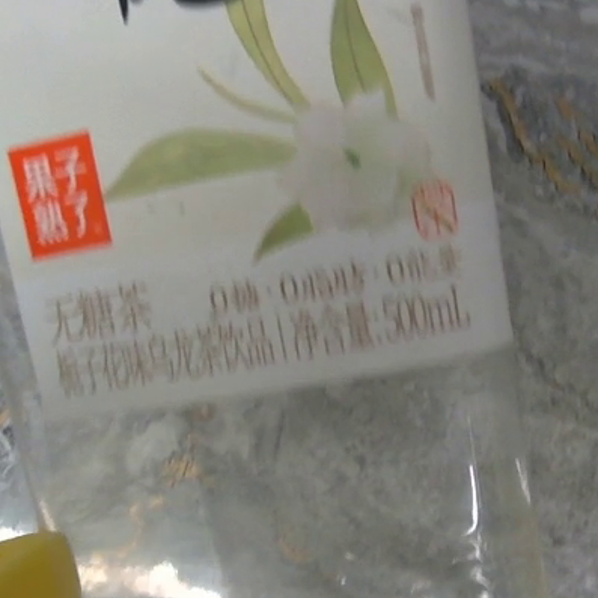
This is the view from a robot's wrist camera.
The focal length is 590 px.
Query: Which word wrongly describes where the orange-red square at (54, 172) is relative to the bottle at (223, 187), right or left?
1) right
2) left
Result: 1) right
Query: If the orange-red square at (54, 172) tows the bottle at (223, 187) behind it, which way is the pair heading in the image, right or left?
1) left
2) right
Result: 1) left
